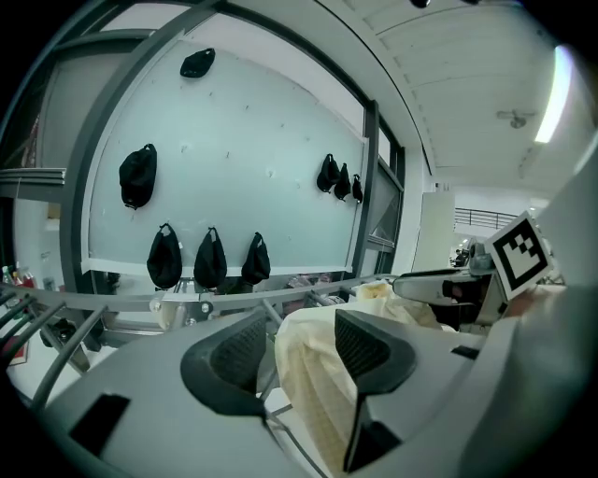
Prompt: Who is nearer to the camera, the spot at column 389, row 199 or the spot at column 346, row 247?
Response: the spot at column 346, row 247

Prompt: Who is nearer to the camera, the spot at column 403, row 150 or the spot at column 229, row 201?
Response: the spot at column 229, row 201

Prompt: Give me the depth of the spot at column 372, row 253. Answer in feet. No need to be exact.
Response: roughly 6 ft

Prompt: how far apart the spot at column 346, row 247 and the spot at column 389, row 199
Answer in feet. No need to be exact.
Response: roughly 3 ft

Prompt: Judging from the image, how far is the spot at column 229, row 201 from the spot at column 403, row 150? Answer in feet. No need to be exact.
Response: roughly 8 ft

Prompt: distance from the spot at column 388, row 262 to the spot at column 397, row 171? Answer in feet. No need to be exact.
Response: roughly 4 ft

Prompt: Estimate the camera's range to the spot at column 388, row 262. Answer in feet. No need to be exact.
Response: roughly 6 ft

